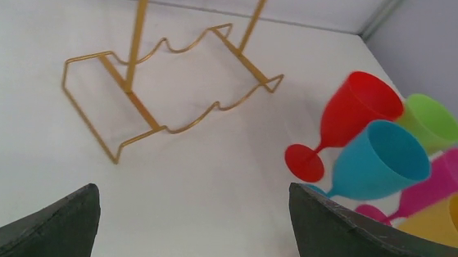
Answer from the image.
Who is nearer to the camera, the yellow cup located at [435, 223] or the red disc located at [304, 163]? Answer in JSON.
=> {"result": "yellow cup"}
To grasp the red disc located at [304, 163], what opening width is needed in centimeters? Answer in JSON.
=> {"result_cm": 4.9}
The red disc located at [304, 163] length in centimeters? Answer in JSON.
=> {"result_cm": 7.3}
